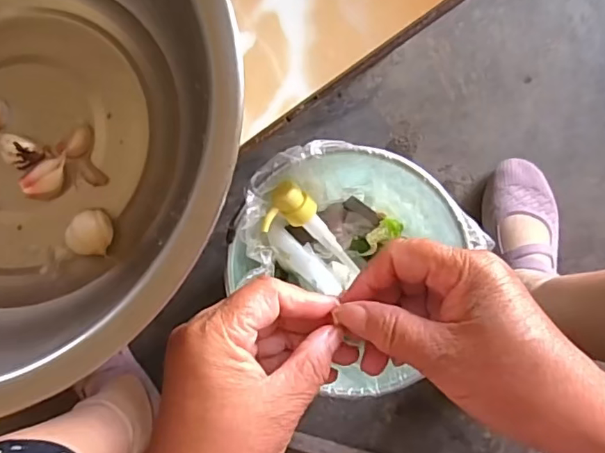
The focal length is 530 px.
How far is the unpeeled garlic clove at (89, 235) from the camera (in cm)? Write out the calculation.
Endpoints: (64, 232), (113, 232)
Actual span ~ 2.9 cm
Span in the image = 113 - 64 = 49 px
Depth = focal length * actual span / span in the image = 530 * 2.9 / 49 = 31.4 cm
